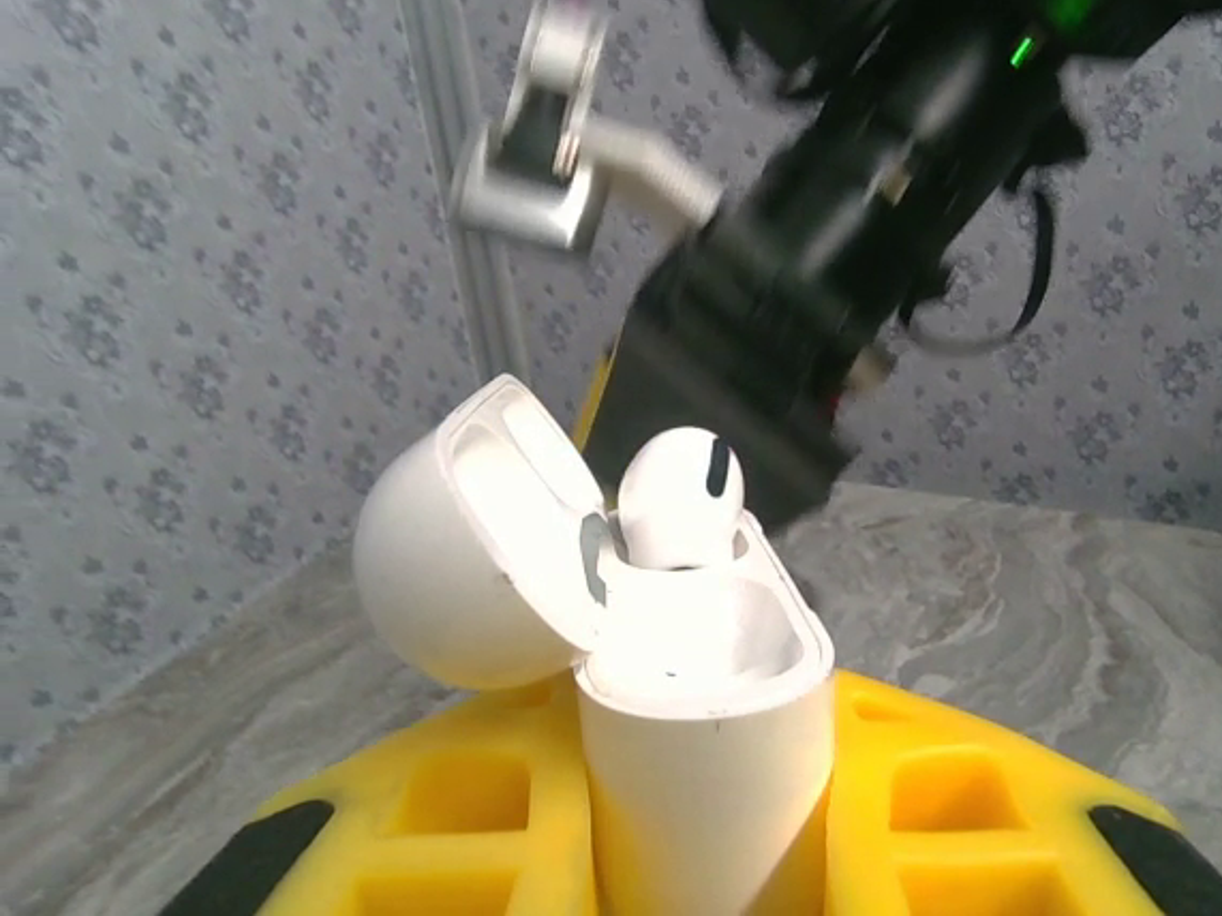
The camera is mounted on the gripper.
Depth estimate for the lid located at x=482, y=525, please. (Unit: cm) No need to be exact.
roughly 6 cm

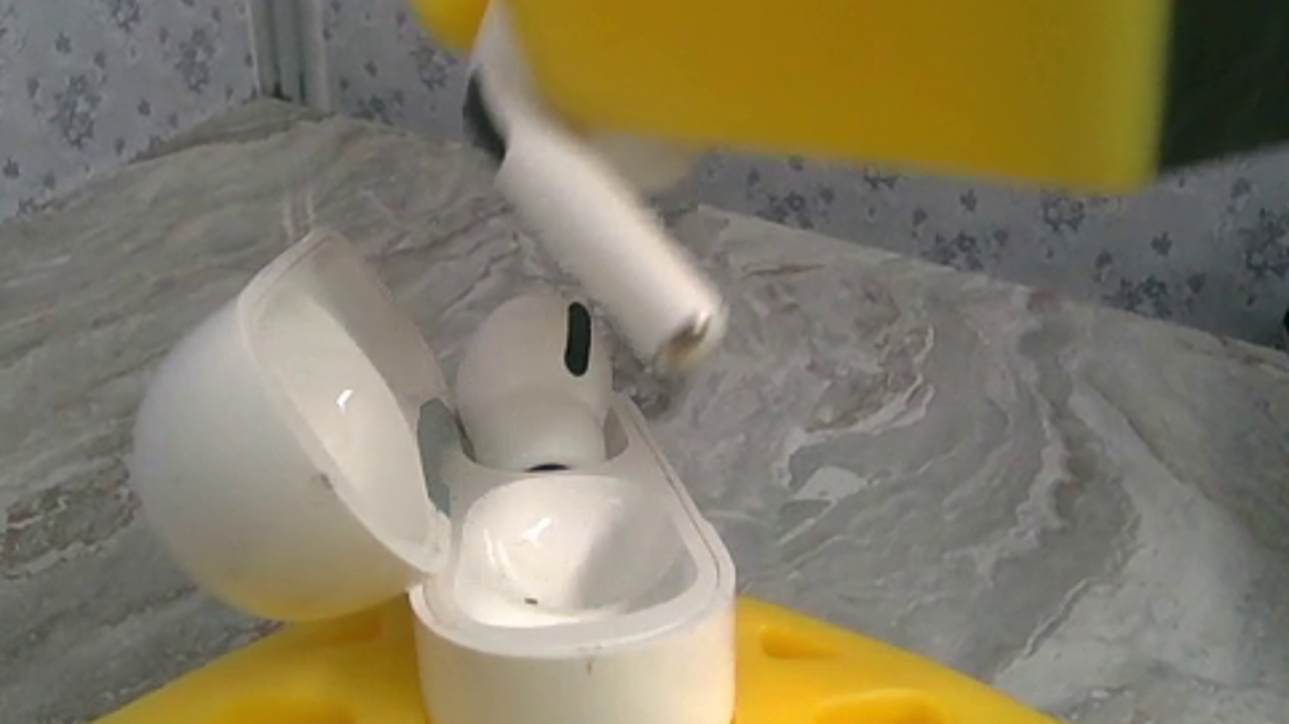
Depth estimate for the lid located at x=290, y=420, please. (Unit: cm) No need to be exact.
roughly 6 cm

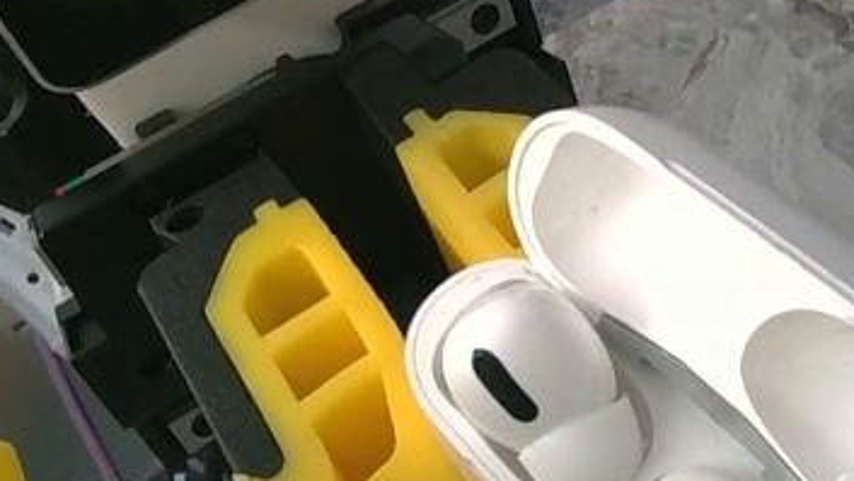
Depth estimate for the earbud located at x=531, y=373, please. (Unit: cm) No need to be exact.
roughly 9 cm

